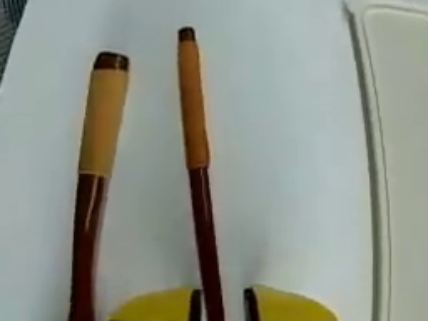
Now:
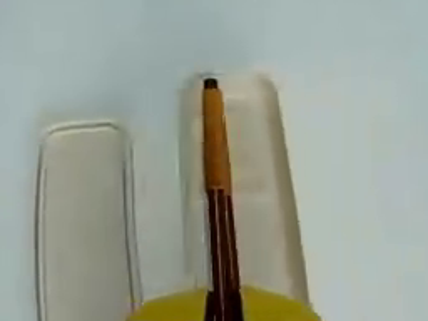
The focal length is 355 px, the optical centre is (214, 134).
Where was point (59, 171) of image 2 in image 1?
[380, 46]
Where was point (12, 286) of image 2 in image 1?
[342, 181]
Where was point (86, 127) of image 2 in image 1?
[395, 7]
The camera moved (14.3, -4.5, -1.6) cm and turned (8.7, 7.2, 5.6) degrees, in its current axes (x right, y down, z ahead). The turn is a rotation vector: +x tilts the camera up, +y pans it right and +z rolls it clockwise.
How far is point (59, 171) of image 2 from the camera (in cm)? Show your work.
Match in image 1: (380, 46)
Lens distortion: too large to triangulate
Depth by eye ≈ 18.4 cm
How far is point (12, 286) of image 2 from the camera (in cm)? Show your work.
Match in image 1: (342, 181)
Lens distortion: too large to triangulate
Depth by eye ≈ 15.2 cm
